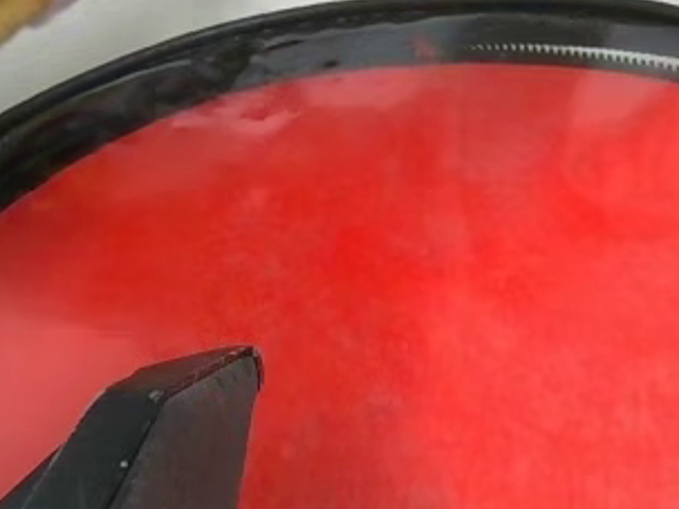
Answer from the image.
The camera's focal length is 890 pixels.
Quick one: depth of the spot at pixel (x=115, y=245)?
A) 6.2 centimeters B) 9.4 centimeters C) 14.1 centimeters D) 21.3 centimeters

C

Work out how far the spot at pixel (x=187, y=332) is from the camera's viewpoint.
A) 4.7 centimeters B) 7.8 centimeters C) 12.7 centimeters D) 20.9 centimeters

C

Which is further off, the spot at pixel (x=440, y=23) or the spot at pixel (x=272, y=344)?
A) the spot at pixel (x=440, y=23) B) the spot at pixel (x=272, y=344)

A

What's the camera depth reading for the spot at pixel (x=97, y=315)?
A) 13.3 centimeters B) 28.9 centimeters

A

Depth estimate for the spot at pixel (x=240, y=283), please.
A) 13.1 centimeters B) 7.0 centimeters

A

